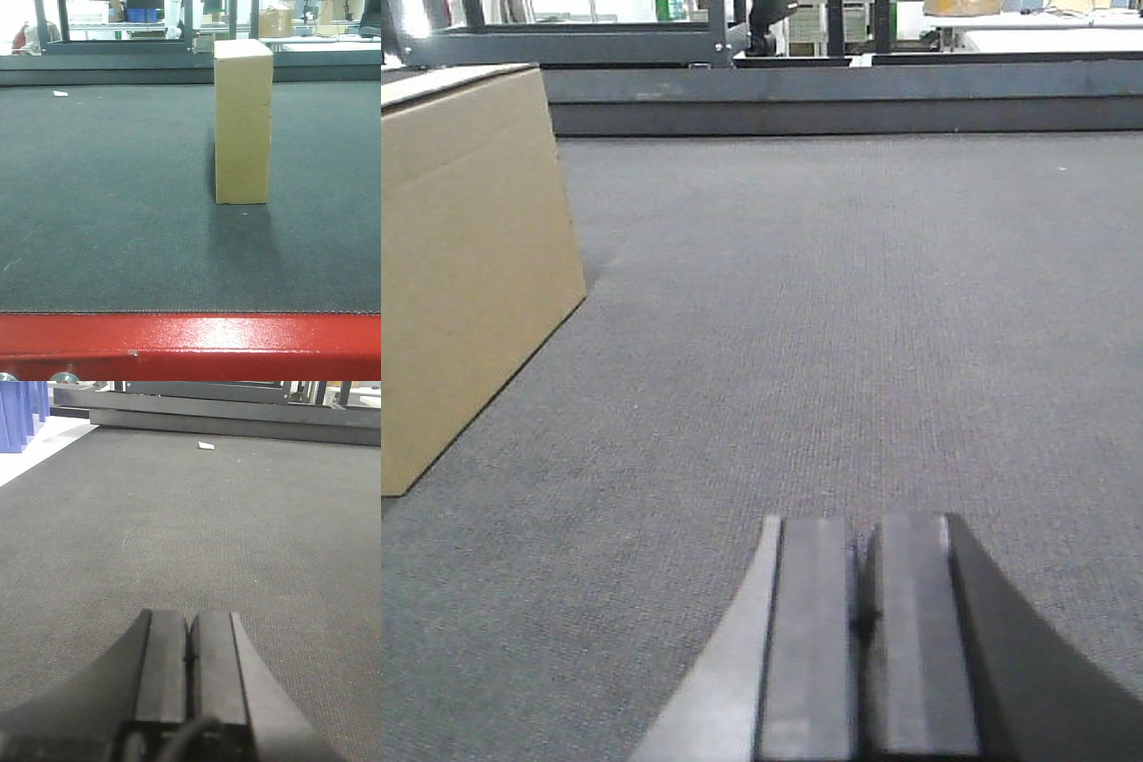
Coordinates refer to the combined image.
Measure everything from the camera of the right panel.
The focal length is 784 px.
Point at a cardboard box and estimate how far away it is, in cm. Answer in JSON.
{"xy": [441, 256], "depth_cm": 39.5}
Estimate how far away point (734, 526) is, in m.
0.337
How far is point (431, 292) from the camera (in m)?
0.386
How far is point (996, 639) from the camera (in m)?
0.083
